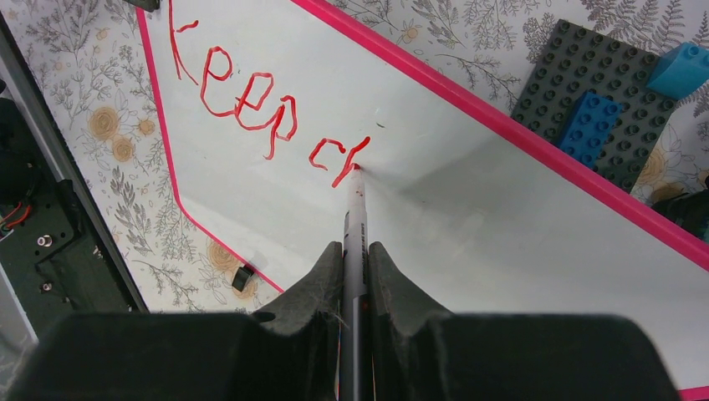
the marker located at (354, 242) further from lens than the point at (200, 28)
no
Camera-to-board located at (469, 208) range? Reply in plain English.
The board located at (469, 208) lies at roughly 16.7 centimetres from the camera.
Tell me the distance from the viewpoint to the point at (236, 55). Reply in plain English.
The point at (236, 55) sits 18.7 centimetres from the camera.
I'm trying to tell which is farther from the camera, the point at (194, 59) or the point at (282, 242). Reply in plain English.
In terms of distance to the camera, between the point at (194, 59) and the point at (282, 242) the larger belongs to the point at (282, 242).
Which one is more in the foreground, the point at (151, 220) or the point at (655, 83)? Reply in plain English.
In the comparison between the point at (151, 220) and the point at (655, 83), the closer to the camera is the point at (655, 83).
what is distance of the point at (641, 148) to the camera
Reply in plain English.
The distance between the lens and the point at (641, 148) is 32.6 centimetres.
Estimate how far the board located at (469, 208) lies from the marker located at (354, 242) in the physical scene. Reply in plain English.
In the real scene, the marker located at (354, 242) and the board located at (469, 208) are separated by 6.0 centimetres, point to point.
